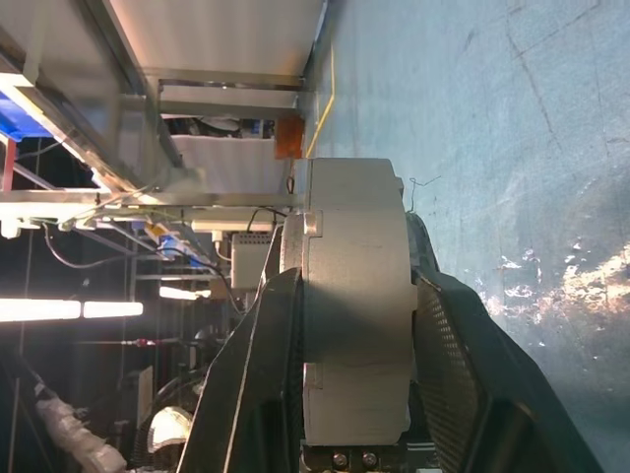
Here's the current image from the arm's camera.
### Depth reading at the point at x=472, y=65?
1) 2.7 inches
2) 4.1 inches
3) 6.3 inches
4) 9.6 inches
4

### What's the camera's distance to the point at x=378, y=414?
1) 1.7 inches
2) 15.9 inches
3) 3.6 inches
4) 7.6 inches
3

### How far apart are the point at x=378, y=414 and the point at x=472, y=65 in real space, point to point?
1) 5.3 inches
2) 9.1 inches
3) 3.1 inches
2

